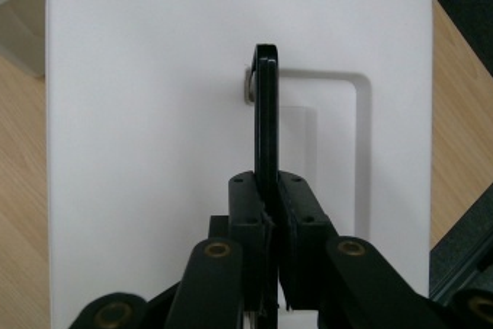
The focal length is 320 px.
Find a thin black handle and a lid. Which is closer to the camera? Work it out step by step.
Thin black handle: at (265, 115), depth ≈ 9.0 cm
Lid: at (149, 146), depth ≈ 11.9 cm
Compare the depths: 9.0 < 11.9
Closer to the camera: thin black handle
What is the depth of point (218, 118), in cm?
12.5
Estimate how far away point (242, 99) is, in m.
0.126
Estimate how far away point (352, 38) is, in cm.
13.4
